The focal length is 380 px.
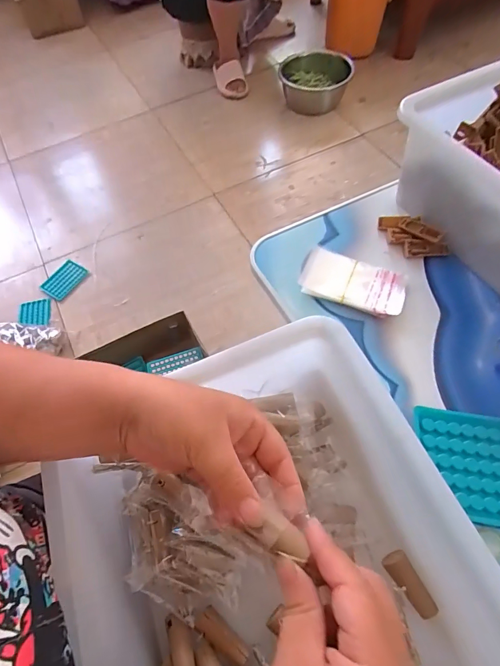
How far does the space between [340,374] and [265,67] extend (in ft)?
6.396

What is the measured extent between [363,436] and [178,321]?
2.079ft

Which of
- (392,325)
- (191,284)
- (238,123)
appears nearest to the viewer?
(392,325)

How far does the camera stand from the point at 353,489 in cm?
37.2

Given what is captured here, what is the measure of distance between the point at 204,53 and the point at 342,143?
2.764 feet

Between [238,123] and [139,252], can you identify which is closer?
[139,252]

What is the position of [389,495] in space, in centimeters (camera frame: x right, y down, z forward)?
(12.8, 15.1, 34.9)

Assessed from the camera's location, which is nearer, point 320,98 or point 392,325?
point 392,325

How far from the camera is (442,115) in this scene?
1.507 feet

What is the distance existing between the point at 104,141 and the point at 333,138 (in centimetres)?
88.0

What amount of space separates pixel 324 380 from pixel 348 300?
103mm

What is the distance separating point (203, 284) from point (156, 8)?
178.7cm

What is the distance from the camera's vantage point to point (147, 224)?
4.193ft

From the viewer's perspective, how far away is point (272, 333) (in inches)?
13.95

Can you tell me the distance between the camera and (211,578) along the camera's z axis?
31.6 centimetres

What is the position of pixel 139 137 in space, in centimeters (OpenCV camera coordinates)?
(-43.8, -76.8, 151.4)

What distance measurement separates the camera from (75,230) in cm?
128.4

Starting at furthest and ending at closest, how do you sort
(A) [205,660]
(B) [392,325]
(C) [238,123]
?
(C) [238,123] > (B) [392,325] > (A) [205,660]

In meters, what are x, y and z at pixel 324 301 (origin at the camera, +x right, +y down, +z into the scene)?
(0.082, -0.035, 0.434)

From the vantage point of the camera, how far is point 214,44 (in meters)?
1.706

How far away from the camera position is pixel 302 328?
35.2 centimetres

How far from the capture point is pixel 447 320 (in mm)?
428

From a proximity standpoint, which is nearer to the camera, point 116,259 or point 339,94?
point 116,259
